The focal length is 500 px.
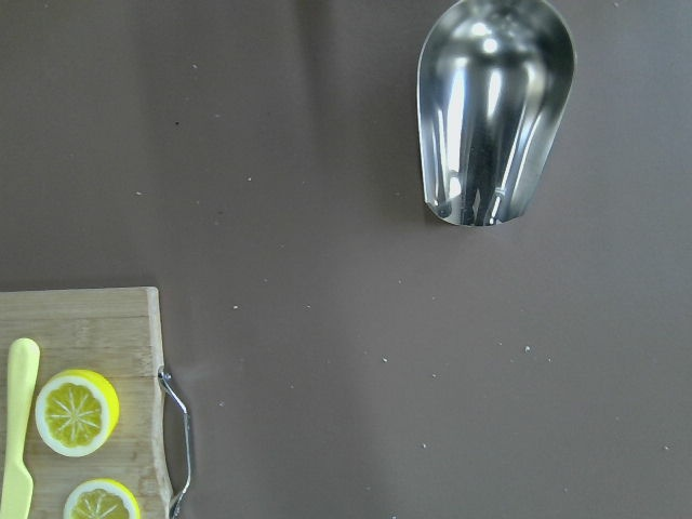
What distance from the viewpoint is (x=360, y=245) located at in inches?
14.38

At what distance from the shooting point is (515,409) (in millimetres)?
362

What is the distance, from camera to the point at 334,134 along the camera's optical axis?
0.36 metres

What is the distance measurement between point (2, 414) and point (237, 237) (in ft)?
0.73

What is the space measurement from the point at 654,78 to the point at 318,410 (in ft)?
1.10

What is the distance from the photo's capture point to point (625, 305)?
1.154 feet

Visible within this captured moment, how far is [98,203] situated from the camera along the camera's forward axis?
1.244ft

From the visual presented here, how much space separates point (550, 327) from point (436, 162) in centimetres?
14.4

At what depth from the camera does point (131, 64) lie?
371mm

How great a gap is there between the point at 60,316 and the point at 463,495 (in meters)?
0.33

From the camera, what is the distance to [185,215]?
37.4 cm

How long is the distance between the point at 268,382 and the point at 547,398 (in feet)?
0.67

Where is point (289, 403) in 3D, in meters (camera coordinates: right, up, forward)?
(-0.044, -0.110, 0.376)

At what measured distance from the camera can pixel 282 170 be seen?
1.203ft

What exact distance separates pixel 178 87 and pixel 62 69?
0.09 m

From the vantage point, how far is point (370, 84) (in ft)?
1.18

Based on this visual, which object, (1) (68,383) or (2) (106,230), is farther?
(2) (106,230)

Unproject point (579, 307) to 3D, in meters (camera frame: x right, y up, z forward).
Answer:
(0.164, -0.035, 0.355)

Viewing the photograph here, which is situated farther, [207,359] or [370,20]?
[207,359]

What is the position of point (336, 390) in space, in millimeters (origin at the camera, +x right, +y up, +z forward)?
(-8, -99, 372)

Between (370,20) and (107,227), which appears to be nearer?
(370,20)
